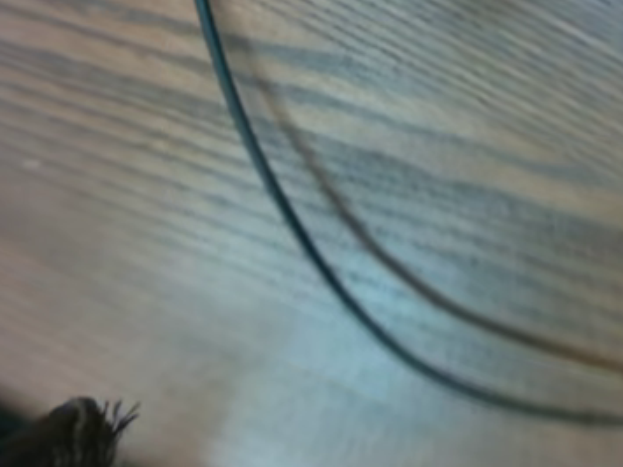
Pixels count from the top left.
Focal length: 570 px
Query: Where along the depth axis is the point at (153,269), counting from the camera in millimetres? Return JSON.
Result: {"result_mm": 218}
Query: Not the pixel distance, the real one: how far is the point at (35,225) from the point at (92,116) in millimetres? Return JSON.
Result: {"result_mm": 54}
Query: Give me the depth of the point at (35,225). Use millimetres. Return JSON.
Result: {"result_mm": 227}
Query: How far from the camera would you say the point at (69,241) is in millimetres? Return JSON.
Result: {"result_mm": 225}
